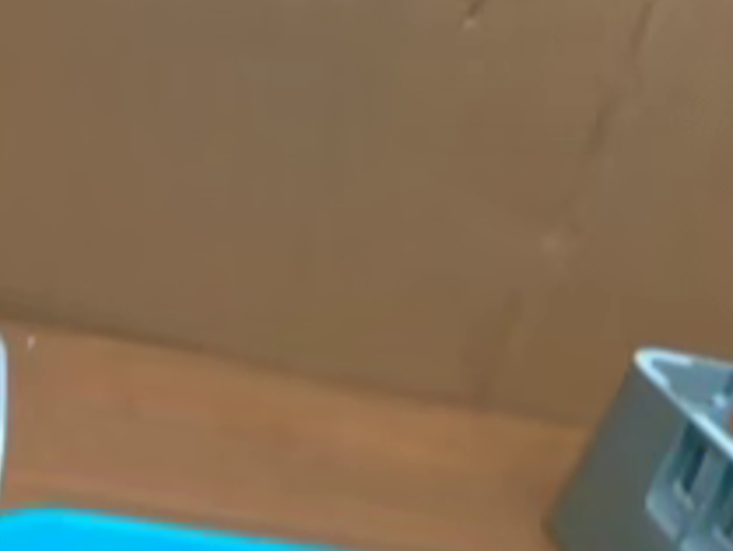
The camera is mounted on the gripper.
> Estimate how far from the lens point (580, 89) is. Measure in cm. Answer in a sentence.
The camera is separated from point (580, 89) by 65.2cm.
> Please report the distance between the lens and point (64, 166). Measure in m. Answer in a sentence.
Point (64, 166) appears at a camera distance of 0.595m.
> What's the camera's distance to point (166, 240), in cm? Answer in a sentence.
From the lens, point (166, 240) is about 62.6cm away.
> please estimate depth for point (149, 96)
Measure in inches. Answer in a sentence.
Point (149, 96) sits 23.3in from the camera.
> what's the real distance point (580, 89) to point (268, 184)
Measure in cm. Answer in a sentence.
The Euclidean distance from point (580, 89) to point (268, 184) measures 18.1cm.
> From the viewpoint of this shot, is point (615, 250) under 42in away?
Yes
